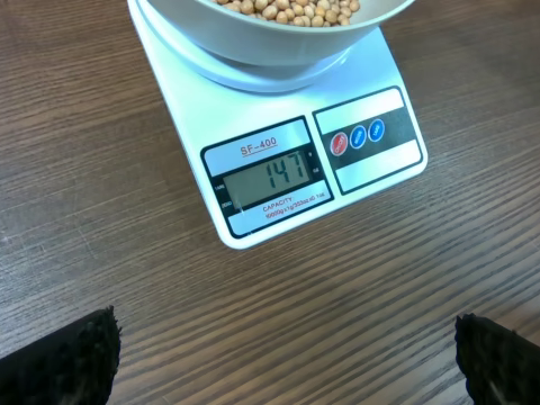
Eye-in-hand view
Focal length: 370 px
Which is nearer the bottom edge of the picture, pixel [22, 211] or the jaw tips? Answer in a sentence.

The jaw tips are nearer the bottom of the picture than pixel [22, 211].

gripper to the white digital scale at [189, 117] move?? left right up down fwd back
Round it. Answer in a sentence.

Head 6 cm left, 3 cm up and 13 cm forward.

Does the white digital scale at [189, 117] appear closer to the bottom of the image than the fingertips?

No.

